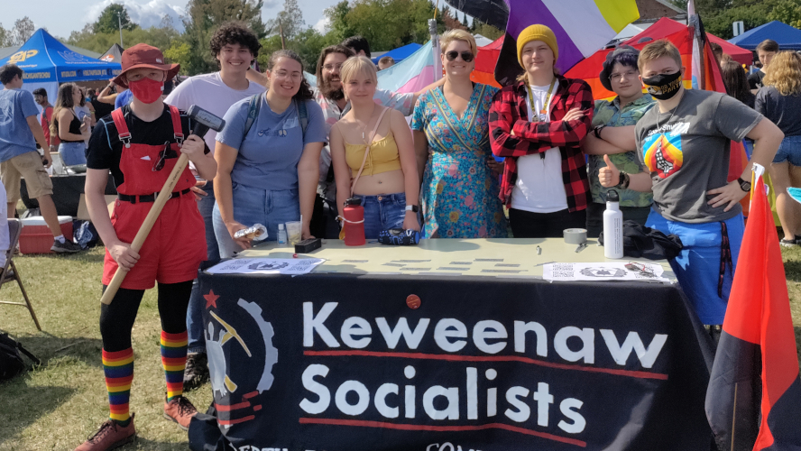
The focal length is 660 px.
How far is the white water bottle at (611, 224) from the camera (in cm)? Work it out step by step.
Edges: (611, 189), (611, 258)
Actual size ≈ 26.9 cm
Apparent size = 258 - 189 = 69 px
Depth = focal length · actual size / apparent size = 660 · 26.9 / 69 = 257.3 cm
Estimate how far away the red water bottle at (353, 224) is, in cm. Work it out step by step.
Edges: (352, 197), (354, 246)
Actual size ≈ 22.7 cm
Apparent size = √((354 - 352)² + (246 - 197)²) = 49 px
Depth = focal length · actual size / apparent size = 660 · 22.7 / 49 = 305.8 cm
